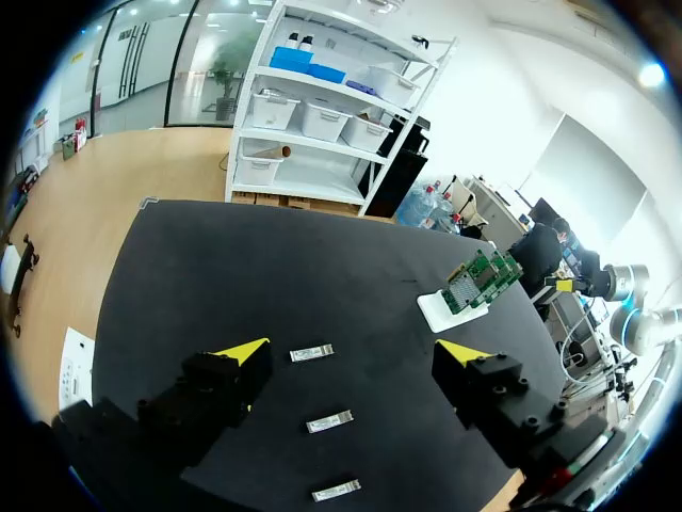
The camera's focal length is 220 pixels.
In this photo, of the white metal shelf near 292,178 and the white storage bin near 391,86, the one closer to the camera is the white storage bin.
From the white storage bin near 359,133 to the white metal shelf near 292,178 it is 63 cm.
